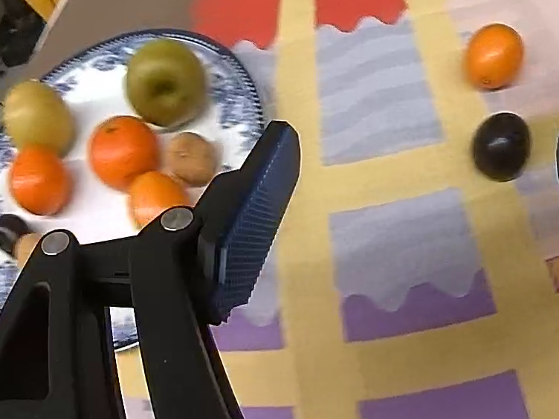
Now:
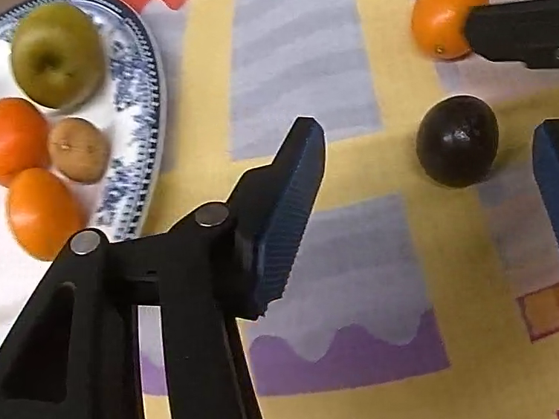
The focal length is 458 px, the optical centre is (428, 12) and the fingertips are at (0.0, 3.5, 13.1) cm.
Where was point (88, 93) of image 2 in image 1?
[194, 115]
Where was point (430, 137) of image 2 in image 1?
[479, 144]
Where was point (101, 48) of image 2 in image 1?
[203, 78]
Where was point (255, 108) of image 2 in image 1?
[342, 127]
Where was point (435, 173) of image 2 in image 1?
[485, 169]
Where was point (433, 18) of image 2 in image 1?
[480, 57]
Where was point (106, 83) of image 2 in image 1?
[209, 107]
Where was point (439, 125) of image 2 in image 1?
[486, 135]
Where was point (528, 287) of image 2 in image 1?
[554, 252]
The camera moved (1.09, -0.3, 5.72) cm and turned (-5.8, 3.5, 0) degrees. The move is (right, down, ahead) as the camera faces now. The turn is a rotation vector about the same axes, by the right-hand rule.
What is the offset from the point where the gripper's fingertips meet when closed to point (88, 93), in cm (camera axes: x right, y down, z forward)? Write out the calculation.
Same point in image 1: (194, 115)
Lens distortion: too large to triangulate
Estimated depth ≈ 16.0 cm
Right of the camera ≈ -15.1 cm
Down from the camera ≈ 3.6 cm
Offset = (right, down, depth) - fingertips = (-15.1, 3.6, 16.0) - (0.0, 3.5, 13.1) = (-15.1, 0.1, 2.9) cm
Would the fingertips close on that exact spot? no
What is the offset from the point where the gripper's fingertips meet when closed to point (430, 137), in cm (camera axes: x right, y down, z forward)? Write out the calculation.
Same point in image 1: (479, 144)
Lens distortion: small
Corrected for the turn = (479, 144) rotated by (5.8, -3.5, 0) degrees = (450, 95)
Disparity in y = 95 - 137 = -42 px
Pixels from centre = 95 - 12 = 83 px
Depth = (focal length * move down - pixels from centre * move ahead) / disparity = (458 * (-0.3) - 83 * 5.72) / (-42) = (-137.4 - 474.76) / (-42) = -612.16 / (-42) = 14.6 cm
Right of the camera = (x - centre x) * depth / focal length = (430 - 428) * 14.6 / 458 = 0.1 cm
Down from the camera = (y - centre y) * depth / focal length = (137 - 12) * 14.6 / 458 = 4.0 cm
Offset = (right, down, depth) - fingertips = (0.1, 4.0, 14.6) - (0.0, 3.5, 13.1) = (0.1, 0.5, 1.5) cm
Would the fingertips close on that exact spot? maybe
